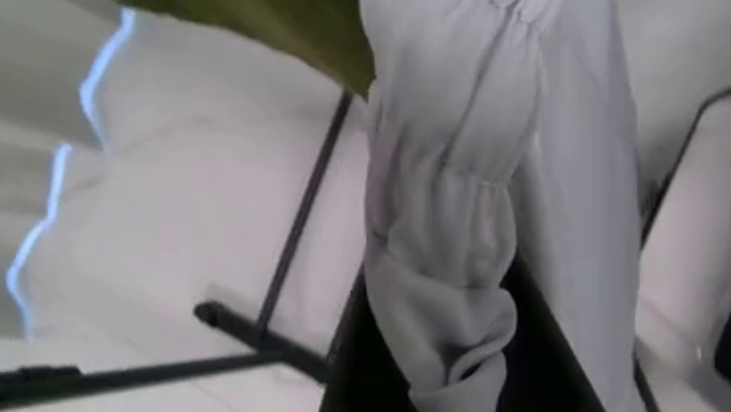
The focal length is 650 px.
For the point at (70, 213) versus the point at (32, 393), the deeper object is the point at (70, 213).
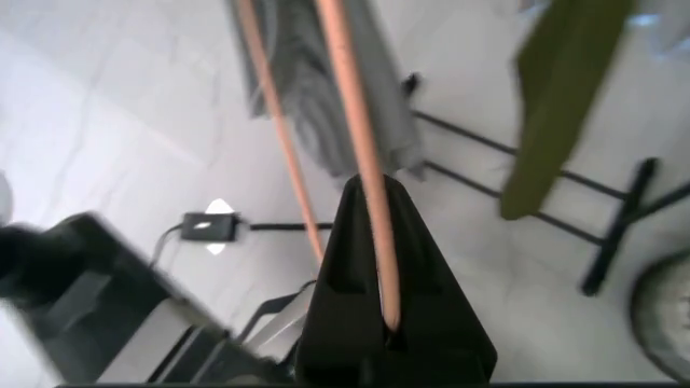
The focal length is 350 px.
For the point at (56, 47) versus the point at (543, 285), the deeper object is the point at (56, 47).
